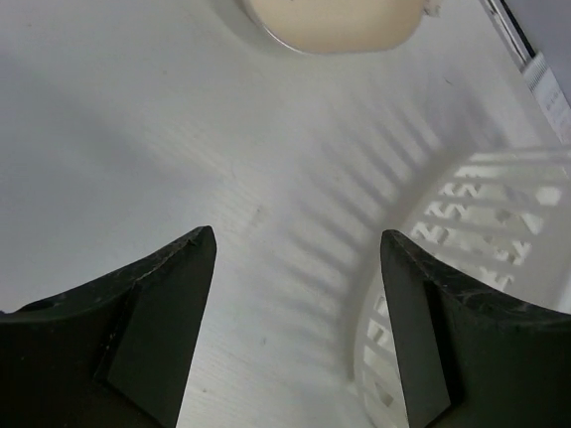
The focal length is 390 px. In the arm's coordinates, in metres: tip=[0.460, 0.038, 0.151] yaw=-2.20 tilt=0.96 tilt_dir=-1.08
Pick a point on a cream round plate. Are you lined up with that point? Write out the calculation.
Cream round plate: pixel (321, 1)
Going straight down, the gripper lands at: (202, 208)
Offset right in the picture ≈ 0.083 m
Offset up in the picture ≈ 0.148 m
Picture right, in the arm's axes = (cos(yaw), sin(yaw)) = (cos(-2.20), sin(-2.20)) = (-0.589, -0.808)
Picture up, in the arm's axes = (-sin(yaw), cos(yaw)) = (0.808, -0.589)
Move = offset right · picture right + offset up · picture up = 0.083 · (-0.589, -0.808) + 0.148 · (0.808, -0.589) = (0.071, -0.154) m
Goal = tip + move = (0.460, 0.038) + (0.071, -0.154) = (0.531, -0.116) m
Length of the move = √(0.071² + (-0.154)²) = 0.170 m
Lined up (within 0.02 m)? 0.170 ≥ 0.02, so no
